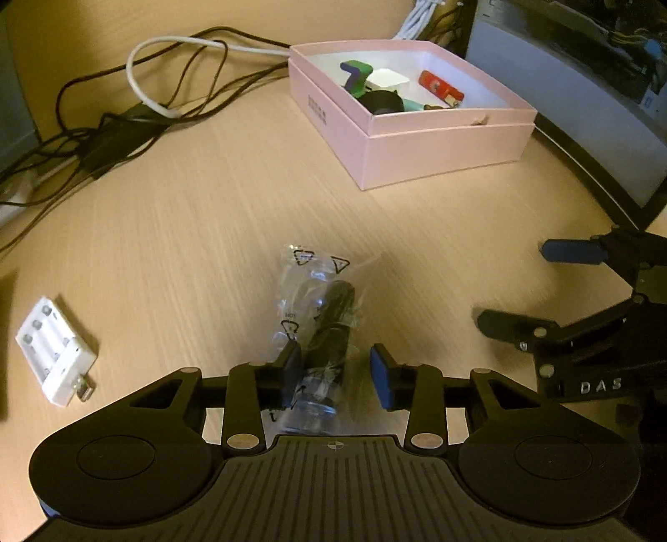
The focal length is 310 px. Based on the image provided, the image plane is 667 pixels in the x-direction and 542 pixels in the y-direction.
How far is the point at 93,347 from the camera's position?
0.16 meters

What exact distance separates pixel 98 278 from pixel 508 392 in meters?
0.26

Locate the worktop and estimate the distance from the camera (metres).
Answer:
(217, 234), 0.216 metres

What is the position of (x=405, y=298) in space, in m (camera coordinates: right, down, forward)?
(0.044, 0.015, 0.194)

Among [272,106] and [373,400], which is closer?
[373,400]

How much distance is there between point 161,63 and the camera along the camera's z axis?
0.882 ft

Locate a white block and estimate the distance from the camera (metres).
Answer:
(388, 79), 0.324 metres

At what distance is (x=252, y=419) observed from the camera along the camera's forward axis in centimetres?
6.8

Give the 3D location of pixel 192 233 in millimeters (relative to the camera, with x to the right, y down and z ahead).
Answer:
(-108, -31, 216)

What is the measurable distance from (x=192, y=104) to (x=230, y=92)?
0.05 meters

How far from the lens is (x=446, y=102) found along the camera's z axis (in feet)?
1.14

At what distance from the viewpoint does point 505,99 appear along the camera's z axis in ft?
0.87

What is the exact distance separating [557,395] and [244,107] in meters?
0.39

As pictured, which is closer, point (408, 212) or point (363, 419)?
point (363, 419)

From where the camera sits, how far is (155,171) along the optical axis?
255 mm

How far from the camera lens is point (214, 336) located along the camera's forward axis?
17.4 cm

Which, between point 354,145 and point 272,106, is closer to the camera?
point 354,145

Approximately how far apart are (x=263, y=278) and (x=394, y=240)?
9.5cm

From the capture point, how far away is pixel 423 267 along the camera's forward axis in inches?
8.16
